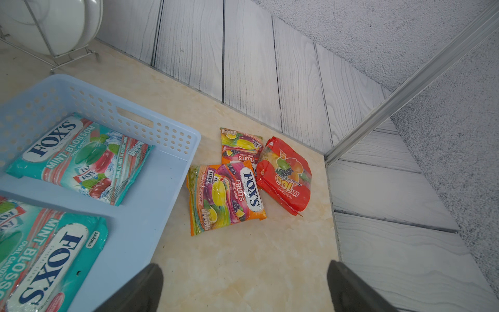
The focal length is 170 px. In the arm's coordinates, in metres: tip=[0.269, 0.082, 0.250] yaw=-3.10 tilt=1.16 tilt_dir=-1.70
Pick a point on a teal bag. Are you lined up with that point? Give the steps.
Teal bag: pixel (51, 242)
Spot straight below the gripper: (189, 295)
Offset right in the picture ≈ -0.188 m
Offset up in the picture ≈ 0.045 m
Picture right, in the arm's axes = (cos(yaw), sin(yaw)) = (cos(-3.10), sin(-3.10)) = (-0.999, -0.042)
Picture up, in the arm's axes = (-sin(yaw), cos(yaw)) = (0.042, -0.999)
Move = offset right · picture right + offset up · picture up = -0.188 · (-0.999, -0.042) + 0.045 · (0.042, -0.999) = (0.190, -0.037) m
Goal = tip + move = (0.269, 0.082) + (0.190, -0.037) = (0.459, 0.045) m
Distance to move = √(0.190² + (-0.037)²) = 0.194 m
Lined up (within 0.02 m)? 0.194 ≥ 0.02, so no
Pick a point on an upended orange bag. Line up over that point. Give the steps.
Upended orange bag: pixel (283, 170)
Spot straight below the gripper: (189, 295)
Offset right in the picture ≈ 0.164 m
Offset up in the picture ≈ 0.230 m
Picture right, in the arm's axes = (cos(yaw), sin(yaw)) = (cos(-3.10), sin(-3.10)) = (-0.999, -0.042)
Picture up, in the arm's axes = (-sin(yaw), cos(yaw)) = (0.042, -0.999)
Move = offset right · picture right + offset up · picture up = 0.164 · (-0.999, -0.042) + 0.230 · (0.042, -0.999) = (-0.154, -0.237) m
Goal = tip + move = (0.269, 0.082) + (-0.154, -0.237) = (0.115, -0.155) m
Distance to move = √((-0.154)² + (-0.237)²) = 0.283 m
Lined up to begin with (within 0.02 m)? 0.283 ≥ 0.02, so no
